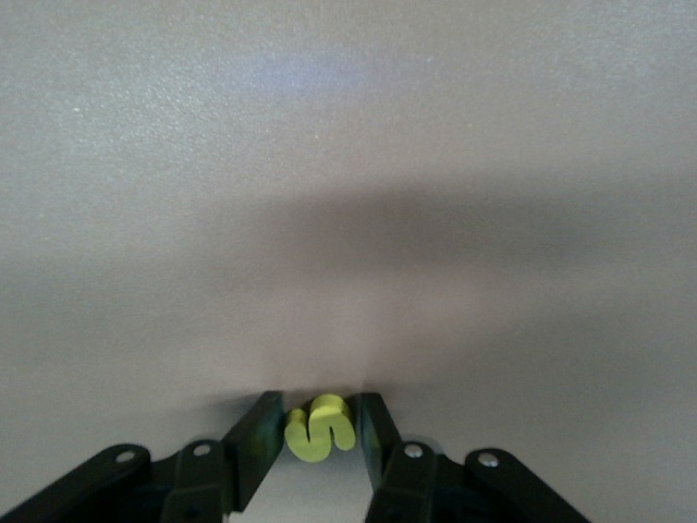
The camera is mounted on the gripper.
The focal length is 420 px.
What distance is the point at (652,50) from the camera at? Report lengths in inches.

Measured from the camera, the point at (652,50) is 5.1 inches away.

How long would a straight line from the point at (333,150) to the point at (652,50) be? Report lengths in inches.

The real-world distance between the point at (333,150) and the point at (652,50) is approximately 4.1 inches.

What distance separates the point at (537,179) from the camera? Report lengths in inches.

The point at (537,179) has a depth from the camera of 5.4 inches.

